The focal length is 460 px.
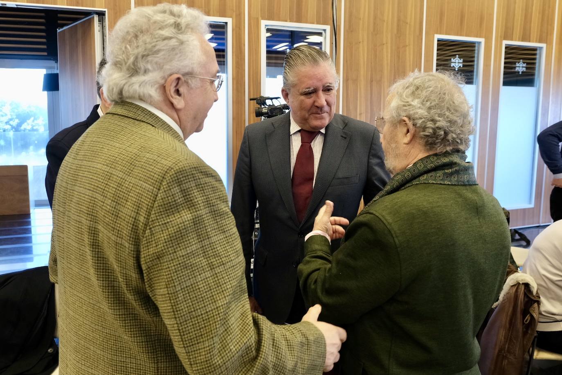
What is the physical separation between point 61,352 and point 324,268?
732 millimetres

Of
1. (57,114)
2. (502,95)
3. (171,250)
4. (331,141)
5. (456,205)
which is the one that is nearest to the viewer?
(171,250)

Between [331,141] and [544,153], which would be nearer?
[331,141]

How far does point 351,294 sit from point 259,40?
402cm

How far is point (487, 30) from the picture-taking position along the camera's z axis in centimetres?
596

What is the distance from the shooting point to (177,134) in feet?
3.37

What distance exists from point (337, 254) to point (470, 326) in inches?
16.8

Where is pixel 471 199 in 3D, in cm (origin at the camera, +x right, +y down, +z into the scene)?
(52, 3, 126)

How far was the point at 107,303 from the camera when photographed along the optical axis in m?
0.93

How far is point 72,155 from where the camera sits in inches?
41.0

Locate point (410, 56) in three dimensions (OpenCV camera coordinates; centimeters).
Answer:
(155, -157, 554)

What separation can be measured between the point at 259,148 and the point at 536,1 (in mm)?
5905

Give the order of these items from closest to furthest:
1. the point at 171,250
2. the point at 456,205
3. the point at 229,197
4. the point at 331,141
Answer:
1. the point at 171,250
2. the point at 456,205
3. the point at 331,141
4. the point at 229,197

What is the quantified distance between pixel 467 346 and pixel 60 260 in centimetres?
111

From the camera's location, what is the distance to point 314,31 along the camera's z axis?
5.10 metres

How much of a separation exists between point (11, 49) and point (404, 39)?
612 centimetres

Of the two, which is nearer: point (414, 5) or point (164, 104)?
point (164, 104)

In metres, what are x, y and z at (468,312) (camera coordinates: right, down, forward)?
(0.52, 0.35, 1.27)

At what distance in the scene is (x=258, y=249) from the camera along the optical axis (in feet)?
7.22

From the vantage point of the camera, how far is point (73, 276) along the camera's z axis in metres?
1.02

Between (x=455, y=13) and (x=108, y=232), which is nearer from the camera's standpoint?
(x=108, y=232)

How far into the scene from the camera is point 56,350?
2.28m

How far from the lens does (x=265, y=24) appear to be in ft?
15.8
